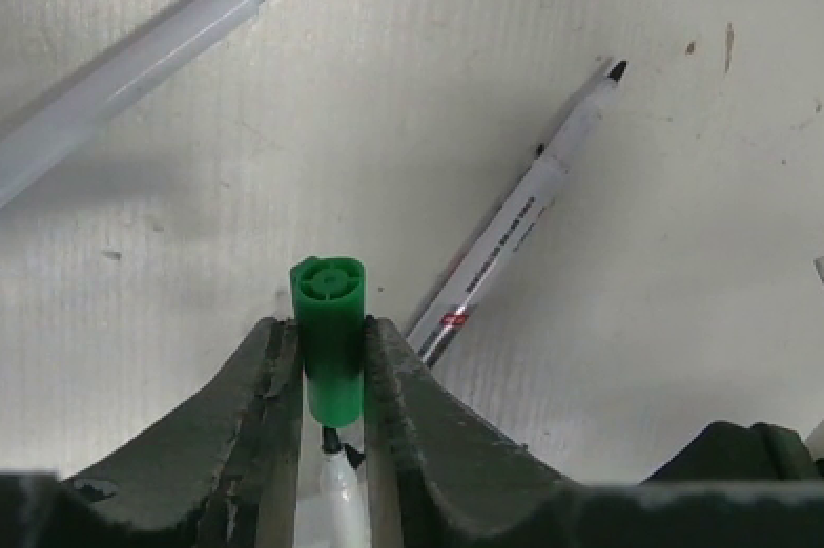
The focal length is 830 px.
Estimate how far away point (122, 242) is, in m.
0.18
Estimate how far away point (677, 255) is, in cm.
27.0
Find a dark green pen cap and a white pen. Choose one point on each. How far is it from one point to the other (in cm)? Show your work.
Dark green pen cap: at (326, 284), depth ≈ 13.7 cm
White pen: at (158, 49), depth ≈ 16.2 cm
Difference across the image ≈ 5.6 cm
Depth difference = 16.2 - 13.7 = 2.5 cm
Distance = sqrt(difference across the image^2 + depth difference^2) = sqrt(5.6^2 + 2.5^2) = 6.1 cm
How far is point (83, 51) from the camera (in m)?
0.16
